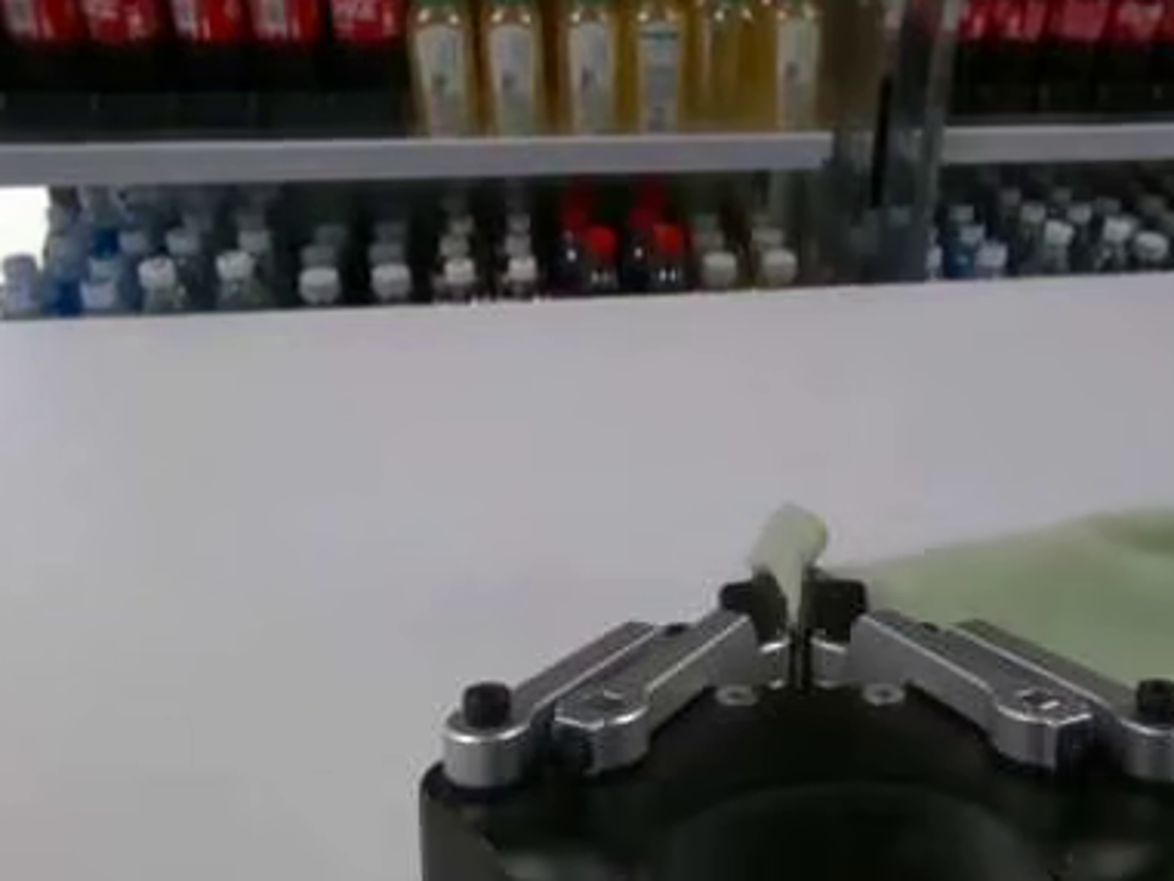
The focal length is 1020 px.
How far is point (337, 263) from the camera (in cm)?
112.2
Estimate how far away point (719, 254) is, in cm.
116.6
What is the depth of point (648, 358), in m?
0.506
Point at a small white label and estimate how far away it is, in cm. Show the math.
Pixel: (513, 38)
Edge pixels: (511, 25), (515, 133)
Apparent size = sqrt((515 - 511)**2 + (133 - 25)**2) = 108 px
Real size ~ 10.5 cm
Distance from the camera = focal length * real size / apparent size = 1020 * 10.5 / 108 = 99.2 cm
